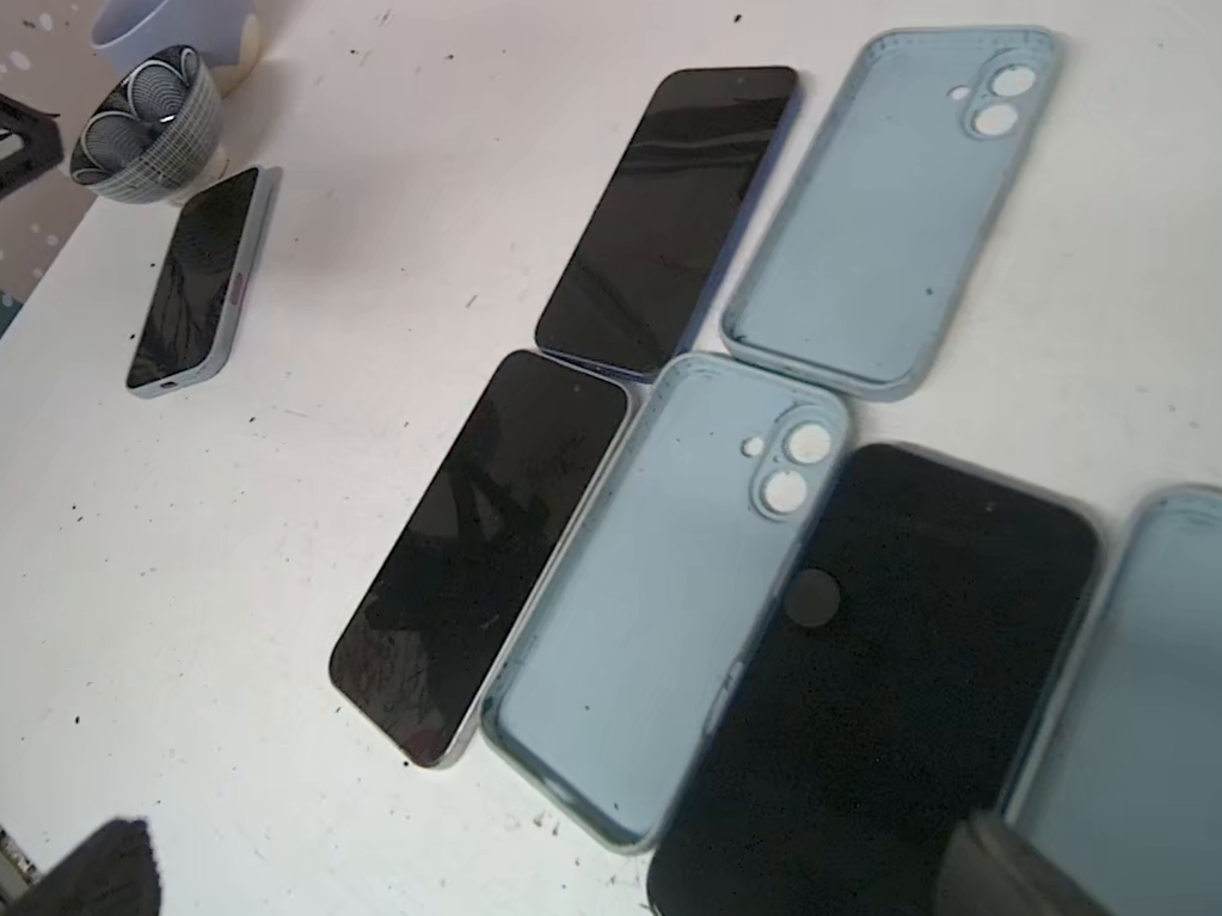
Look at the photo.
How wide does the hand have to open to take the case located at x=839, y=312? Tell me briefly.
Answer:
Roughly 3.0 inches.
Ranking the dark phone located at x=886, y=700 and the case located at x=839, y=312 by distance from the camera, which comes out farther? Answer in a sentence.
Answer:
The case is the farther one.
